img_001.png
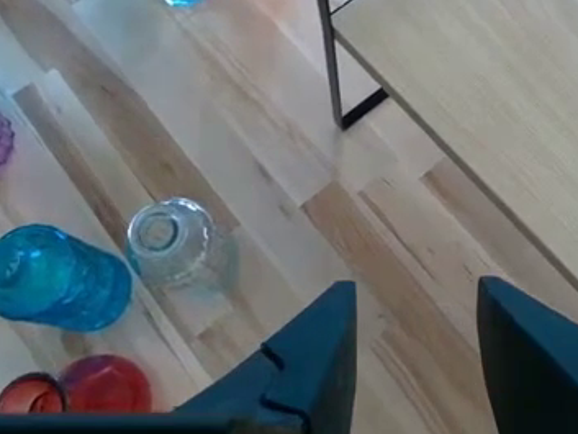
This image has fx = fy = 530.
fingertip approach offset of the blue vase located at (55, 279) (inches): 7.9
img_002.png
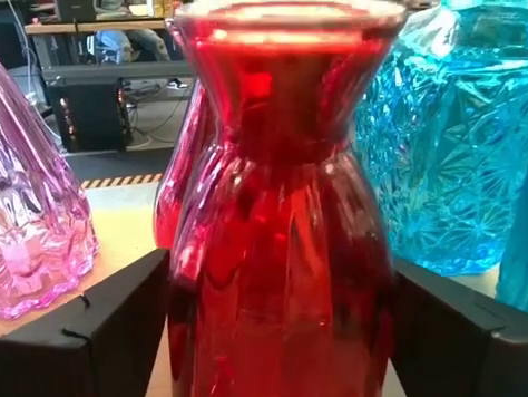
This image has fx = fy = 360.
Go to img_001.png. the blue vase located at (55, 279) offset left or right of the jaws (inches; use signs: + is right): -8.2
